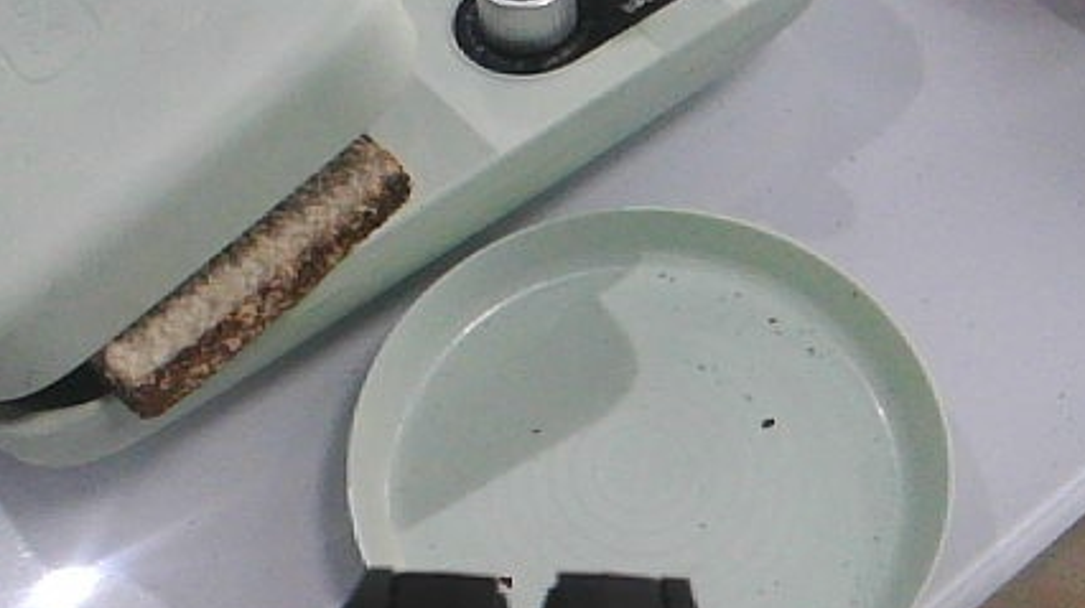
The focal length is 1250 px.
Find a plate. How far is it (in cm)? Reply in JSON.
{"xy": [655, 393], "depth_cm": 41.2}
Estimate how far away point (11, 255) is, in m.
0.33
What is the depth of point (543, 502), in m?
0.40
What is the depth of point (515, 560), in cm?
38.6
